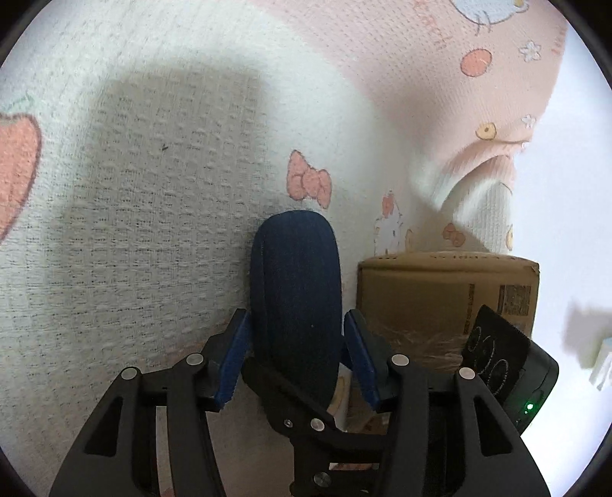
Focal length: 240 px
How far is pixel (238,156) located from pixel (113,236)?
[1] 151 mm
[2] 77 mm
2
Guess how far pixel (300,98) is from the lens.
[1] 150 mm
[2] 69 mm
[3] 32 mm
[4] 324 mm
1
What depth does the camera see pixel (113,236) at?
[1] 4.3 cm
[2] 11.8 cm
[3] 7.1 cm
3
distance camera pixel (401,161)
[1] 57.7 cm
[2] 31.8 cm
2
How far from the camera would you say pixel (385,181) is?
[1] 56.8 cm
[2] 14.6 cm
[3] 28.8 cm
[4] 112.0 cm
3
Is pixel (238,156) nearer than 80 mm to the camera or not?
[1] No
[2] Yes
1
